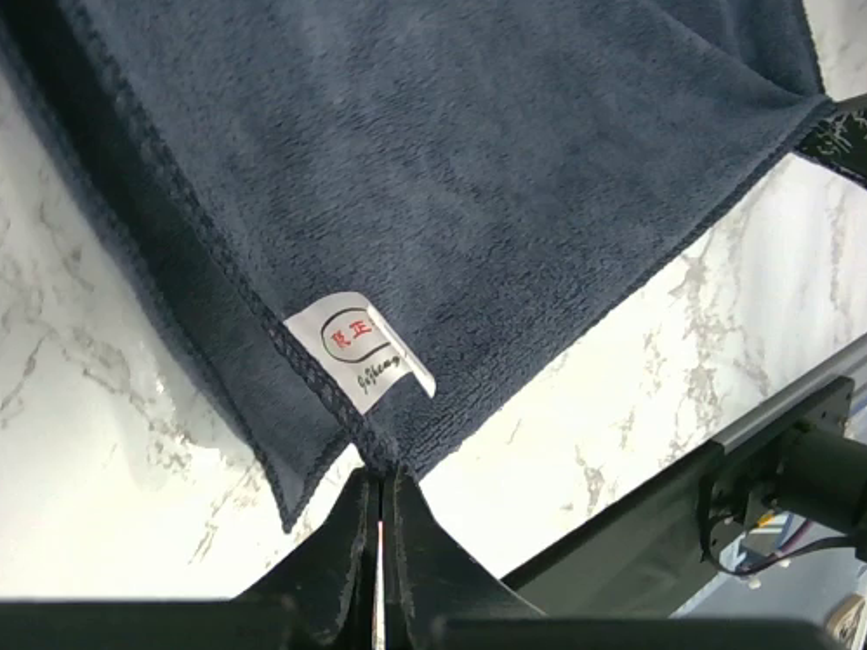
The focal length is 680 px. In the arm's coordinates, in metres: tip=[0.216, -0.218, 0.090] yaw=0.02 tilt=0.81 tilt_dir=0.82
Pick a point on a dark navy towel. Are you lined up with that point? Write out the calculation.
Dark navy towel: pixel (473, 153)
Where the gripper would land if it went straight down: (247, 400)
Gap right in the image ≈ 0.070 m
Gap up in the image ≈ 0.069 m
Image right, in the arm's axes = (cos(yaw), sin(yaw)) = (cos(0.02), sin(0.02)) = (1.000, 0.020)
Image up, in the arm's axes = (-sin(yaw), cos(yaw)) = (-0.020, 1.000)
Move = gap right * image right + gap up * image up = 0.070 * (1.000, 0.020) + 0.069 * (-0.020, 1.000) = (0.069, 0.070) m
Goal = tip + move = (0.216, -0.218) + (0.069, 0.070) = (0.285, -0.148) m
Distance to move = sqrt(0.069^2 + 0.070^2) = 0.098 m
Lined up (within 0.02 m)? 0.098 >= 0.02, so no
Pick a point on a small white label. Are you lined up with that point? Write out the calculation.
Small white label: pixel (341, 331)
Where the gripper would land if it went straight down: (247, 400)
Gap right in the image ≈ -0.005 m (measured parallel to the ground, though from here the point appears right of the landing spot)
Gap up in the image ≈ 0.033 m
Image right, in the arm's axes = (cos(yaw), sin(yaw)) = (cos(0.02), sin(0.02)) = (1.000, 0.020)
Image up, in the arm's axes = (-sin(yaw), cos(yaw)) = (-0.020, 1.000)
Move = gap right * image right + gap up * image up = -0.005 * (1.000, 0.020) + 0.033 * (-0.020, 1.000) = (-0.006, 0.033) m
Goal = tip + move = (0.216, -0.218) + (-0.006, 0.033) = (0.210, -0.185) m
Distance to move = sqrt((-0.006)^2 + 0.033^2) = 0.034 m
Lined up (within 0.02 m)? 0.034 >= 0.02, so no
